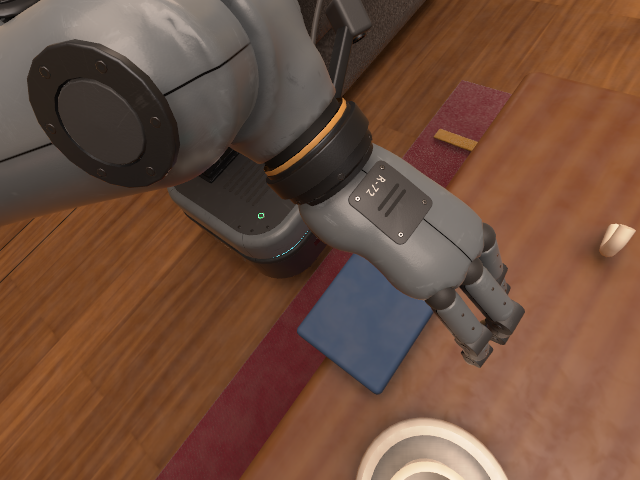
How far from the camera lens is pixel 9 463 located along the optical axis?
3.385 ft

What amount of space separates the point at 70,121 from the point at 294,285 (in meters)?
0.984

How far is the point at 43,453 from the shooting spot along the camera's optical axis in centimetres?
102.2

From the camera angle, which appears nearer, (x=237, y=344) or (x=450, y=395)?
(x=450, y=395)

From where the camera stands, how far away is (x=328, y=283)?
3.411 feet

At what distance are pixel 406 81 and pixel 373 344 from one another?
44.42 inches

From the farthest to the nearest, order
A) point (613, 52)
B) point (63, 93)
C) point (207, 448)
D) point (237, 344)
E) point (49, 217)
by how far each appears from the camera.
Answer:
1. point (49, 217)
2. point (613, 52)
3. point (237, 344)
4. point (207, 448)
5. point (63, 93)

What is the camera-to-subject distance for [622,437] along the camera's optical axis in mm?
427

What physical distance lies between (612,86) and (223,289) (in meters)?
1.343

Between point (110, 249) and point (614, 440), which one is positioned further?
point (110, 249)

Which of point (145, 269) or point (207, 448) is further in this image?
point (145, 269)

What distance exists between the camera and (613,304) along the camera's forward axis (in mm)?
491

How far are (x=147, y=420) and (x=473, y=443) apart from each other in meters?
0.893

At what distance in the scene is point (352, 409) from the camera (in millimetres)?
506

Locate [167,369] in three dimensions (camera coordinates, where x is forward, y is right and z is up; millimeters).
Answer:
(1050, -433, -367)

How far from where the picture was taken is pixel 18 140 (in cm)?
11.8

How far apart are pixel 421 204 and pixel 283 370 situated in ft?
2.774

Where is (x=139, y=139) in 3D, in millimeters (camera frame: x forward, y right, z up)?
(108, -53, 29)

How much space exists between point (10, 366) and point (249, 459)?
34.65 inches

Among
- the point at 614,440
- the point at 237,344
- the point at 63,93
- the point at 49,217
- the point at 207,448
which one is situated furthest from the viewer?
the point at 49,217

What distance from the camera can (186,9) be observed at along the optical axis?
0.113m

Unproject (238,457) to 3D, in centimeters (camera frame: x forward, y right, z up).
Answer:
(88.8, -19.6, -52.2)

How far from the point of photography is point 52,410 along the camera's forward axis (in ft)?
3.528
